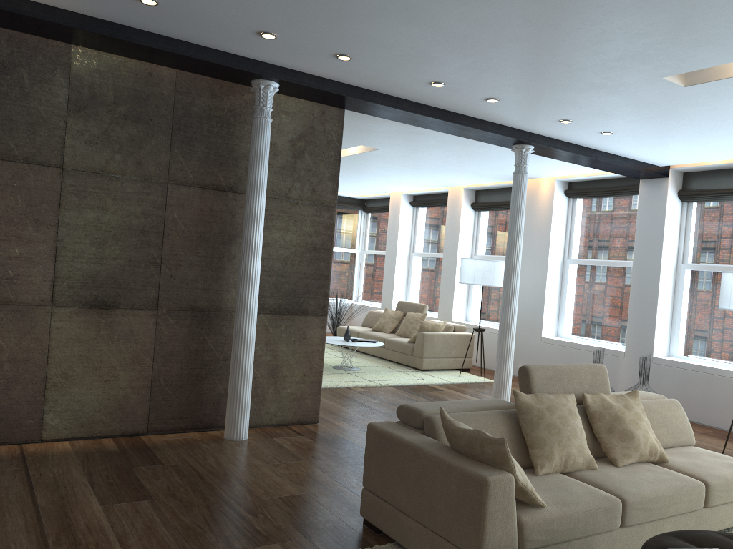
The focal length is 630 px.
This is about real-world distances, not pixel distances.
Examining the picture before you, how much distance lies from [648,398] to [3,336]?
465cm

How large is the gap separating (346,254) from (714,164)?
8.19m

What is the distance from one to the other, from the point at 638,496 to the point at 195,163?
12.8 feet

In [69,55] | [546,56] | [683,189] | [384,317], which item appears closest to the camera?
[546,56]

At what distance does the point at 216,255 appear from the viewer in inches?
206

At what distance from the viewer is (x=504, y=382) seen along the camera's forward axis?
667 cm

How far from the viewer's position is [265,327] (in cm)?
551

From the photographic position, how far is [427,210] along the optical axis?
490 inches

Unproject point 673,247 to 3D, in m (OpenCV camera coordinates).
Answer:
(3.84, -0.34, 7.93)

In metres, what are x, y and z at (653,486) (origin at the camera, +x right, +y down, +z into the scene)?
(1.62, 1.20, 3.57)

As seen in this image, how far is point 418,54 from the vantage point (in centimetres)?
446

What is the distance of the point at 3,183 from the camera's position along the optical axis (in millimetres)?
4406

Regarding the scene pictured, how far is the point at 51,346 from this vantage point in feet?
15.2

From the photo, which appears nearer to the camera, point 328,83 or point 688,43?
point 688,43

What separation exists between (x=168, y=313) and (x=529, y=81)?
335cm

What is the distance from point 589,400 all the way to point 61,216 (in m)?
3.89

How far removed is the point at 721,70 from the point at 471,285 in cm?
695

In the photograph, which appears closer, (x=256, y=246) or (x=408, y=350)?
(x=256, y=246)

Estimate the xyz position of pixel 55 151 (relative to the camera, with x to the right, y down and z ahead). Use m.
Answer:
(-2.24, -0.88, 4.57)

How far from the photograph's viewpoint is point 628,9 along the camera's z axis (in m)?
3.46

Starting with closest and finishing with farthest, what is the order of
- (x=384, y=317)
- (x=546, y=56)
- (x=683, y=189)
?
(x=546, y=56) → (x=683, y=189) → (x=384, y=317)

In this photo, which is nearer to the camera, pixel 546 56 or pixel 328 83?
pixel 546 56

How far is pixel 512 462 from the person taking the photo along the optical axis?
2.93 m
